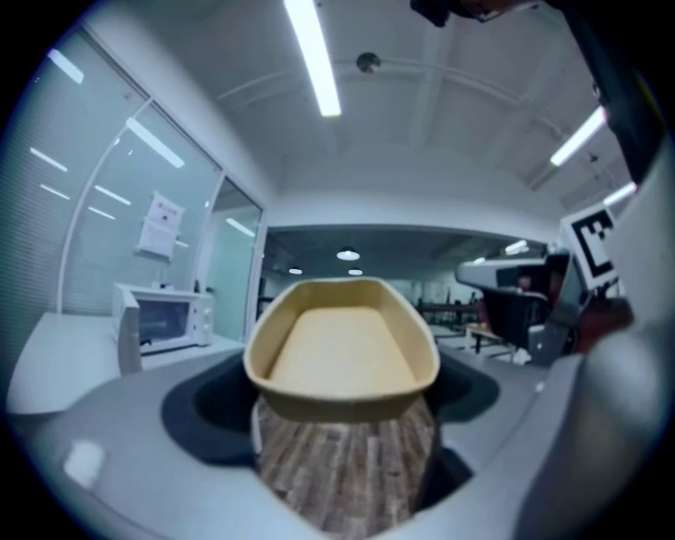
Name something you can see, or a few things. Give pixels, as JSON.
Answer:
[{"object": "microwave", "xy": [159, 317]}, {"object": "container", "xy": [344, 347]}]

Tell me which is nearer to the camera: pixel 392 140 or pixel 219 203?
pixel 219 203

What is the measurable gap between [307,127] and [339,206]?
4.663ft

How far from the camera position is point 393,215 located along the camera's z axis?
2.118 metres

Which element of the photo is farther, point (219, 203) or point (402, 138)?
point (402, 138)

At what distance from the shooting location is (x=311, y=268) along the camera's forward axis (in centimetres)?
608.5

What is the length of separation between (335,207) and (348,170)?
0.748 metres

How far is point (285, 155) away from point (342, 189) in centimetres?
139.8

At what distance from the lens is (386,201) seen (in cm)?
217.0

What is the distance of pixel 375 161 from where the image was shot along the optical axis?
7.633 ft

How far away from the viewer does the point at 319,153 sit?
252.3 cm

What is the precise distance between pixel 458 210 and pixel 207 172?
3267 mm

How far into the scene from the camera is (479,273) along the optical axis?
0.129m

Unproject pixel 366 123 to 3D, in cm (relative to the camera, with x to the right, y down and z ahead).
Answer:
(44.2, -237.5, 201.8)

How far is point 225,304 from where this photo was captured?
6.425 ft

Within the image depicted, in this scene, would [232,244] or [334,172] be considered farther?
[334,172]

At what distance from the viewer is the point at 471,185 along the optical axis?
6.694ft

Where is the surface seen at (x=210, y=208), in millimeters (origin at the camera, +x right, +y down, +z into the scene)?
(-1323, -639, 1313)
